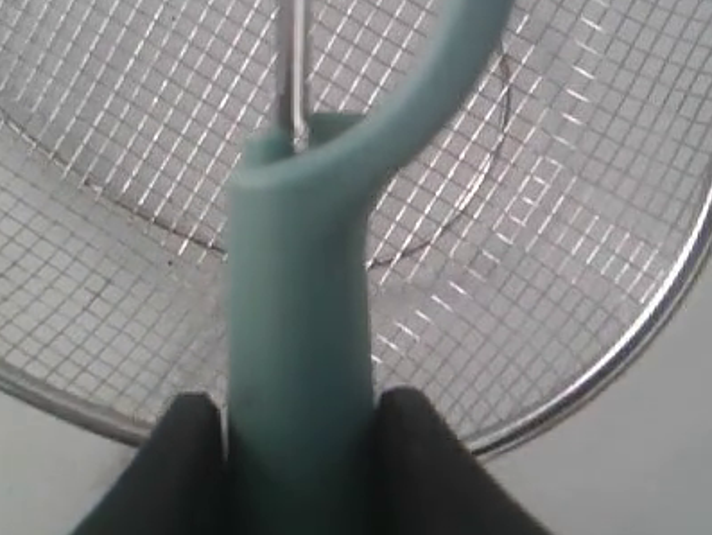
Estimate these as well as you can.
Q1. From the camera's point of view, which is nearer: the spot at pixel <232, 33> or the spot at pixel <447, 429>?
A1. the spot at pixel <447, 429>

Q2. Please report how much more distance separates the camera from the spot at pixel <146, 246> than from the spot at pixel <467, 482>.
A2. 189 millimetres

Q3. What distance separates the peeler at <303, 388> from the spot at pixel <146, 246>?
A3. 187 millimetres

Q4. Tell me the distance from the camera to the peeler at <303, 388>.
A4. 103 millimetres

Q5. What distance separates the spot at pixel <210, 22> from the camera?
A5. 268 millimetres

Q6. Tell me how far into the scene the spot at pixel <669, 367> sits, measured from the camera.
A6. 272 millimetres

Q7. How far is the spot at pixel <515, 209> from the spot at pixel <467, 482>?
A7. 187 millimetres

